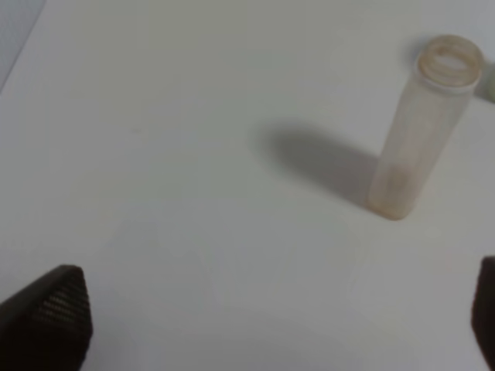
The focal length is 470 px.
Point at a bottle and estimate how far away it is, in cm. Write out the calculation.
Location: (418, 131)
Endpoints: (394, 114), (449, 138)
Span in pixels = √((449 - 394)² + (138 - 114)²) = 60 px
Actual span ≈ 3.8 cm
Distance = focal length × actual span / span in pixels = 470 × 3.8 / 60 = 29.8 cm
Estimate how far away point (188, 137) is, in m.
0.434
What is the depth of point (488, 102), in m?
0.460
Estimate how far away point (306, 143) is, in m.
0.427
